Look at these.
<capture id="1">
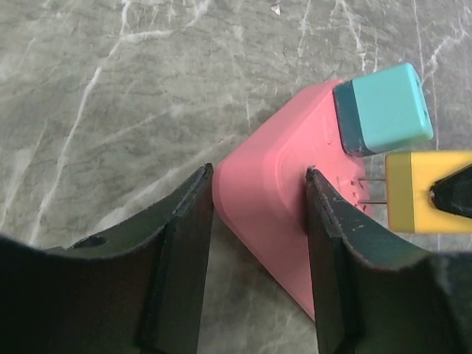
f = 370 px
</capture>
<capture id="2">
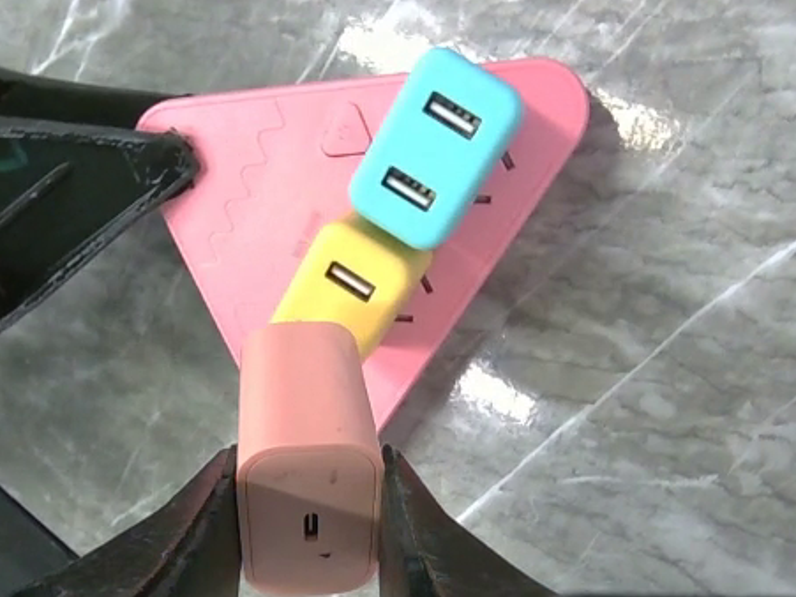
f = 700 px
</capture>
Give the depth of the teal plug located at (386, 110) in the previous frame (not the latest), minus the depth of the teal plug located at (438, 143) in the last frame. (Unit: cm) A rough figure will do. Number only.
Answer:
4
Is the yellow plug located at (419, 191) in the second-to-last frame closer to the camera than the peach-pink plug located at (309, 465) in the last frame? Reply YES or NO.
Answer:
NO
